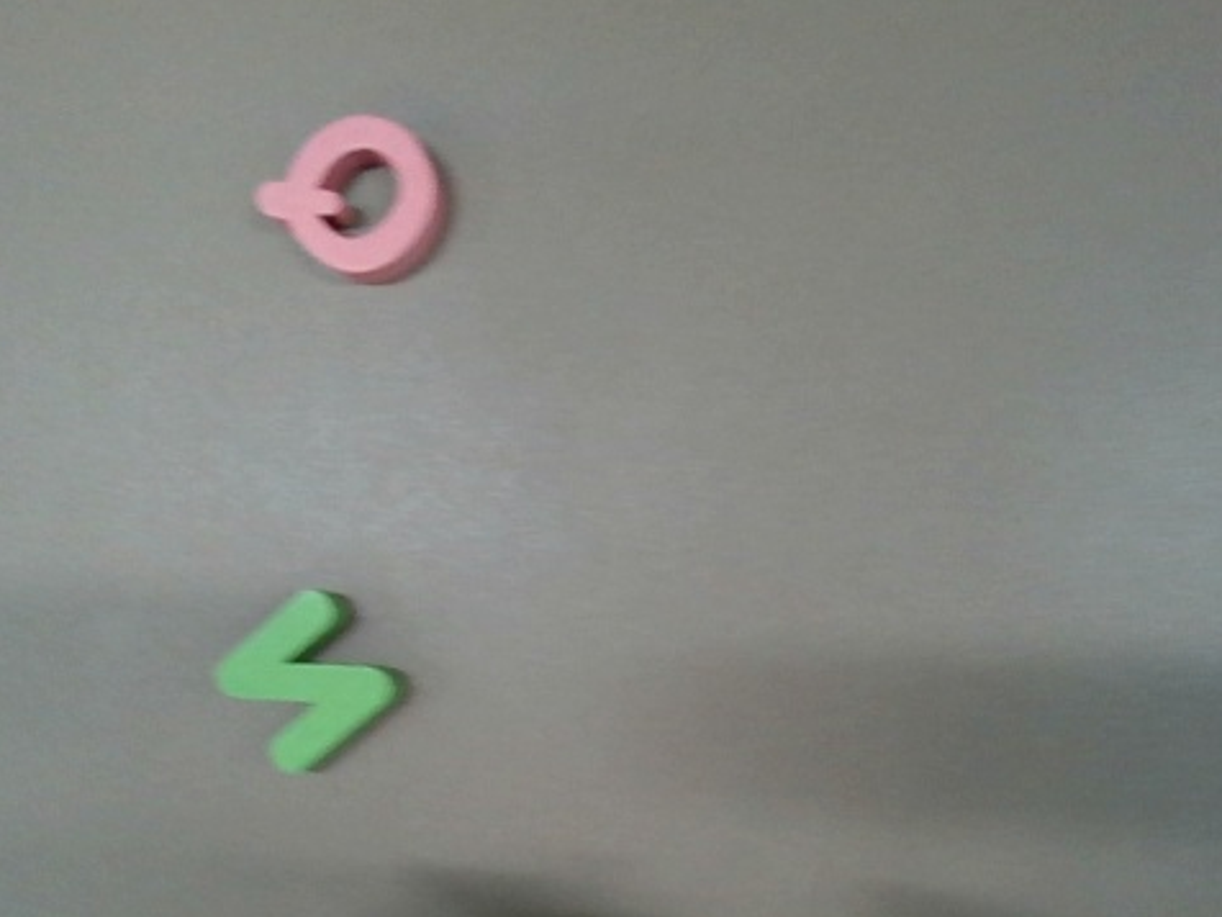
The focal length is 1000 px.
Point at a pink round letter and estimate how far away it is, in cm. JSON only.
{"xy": [306, 201], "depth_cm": 21.1}
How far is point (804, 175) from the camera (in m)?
0.197
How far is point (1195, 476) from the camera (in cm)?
18.4
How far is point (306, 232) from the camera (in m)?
0.210
